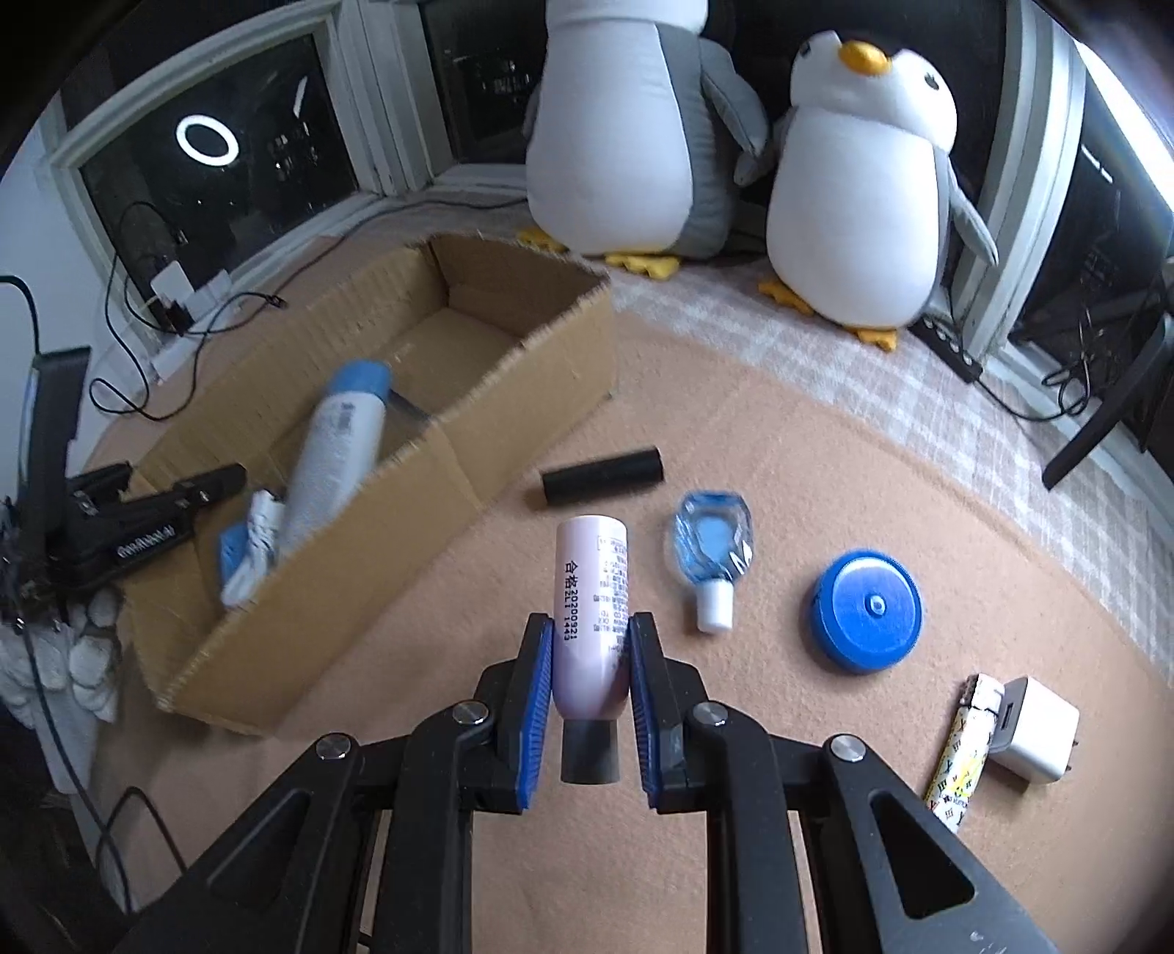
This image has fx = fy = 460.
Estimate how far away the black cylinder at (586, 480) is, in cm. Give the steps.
True size ≈ 5.1 cm
Edges: (543, 490), (662, 465)
Size in pixels = √((662 − 543)² + (490 − 465)²) = 122 px
Distance from the camera = focal length × true size ÷ size in pixels = 460 × 5.1 ÷ 122 = 19.2 cm
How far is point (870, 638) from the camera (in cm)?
14.1
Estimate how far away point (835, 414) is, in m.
0.213
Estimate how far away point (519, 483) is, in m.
0.207
